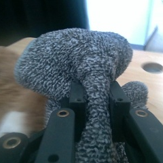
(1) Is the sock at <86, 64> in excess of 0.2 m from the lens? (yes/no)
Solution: No
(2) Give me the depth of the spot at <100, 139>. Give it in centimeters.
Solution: 7.0 cm
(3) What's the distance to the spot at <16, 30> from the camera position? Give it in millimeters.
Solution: 1290 mm
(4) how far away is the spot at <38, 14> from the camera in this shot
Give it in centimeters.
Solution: 142.0 cm
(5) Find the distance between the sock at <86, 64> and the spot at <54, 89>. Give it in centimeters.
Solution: 2.6 cm
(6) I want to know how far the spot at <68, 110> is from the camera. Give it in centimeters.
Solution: 7.2 cm
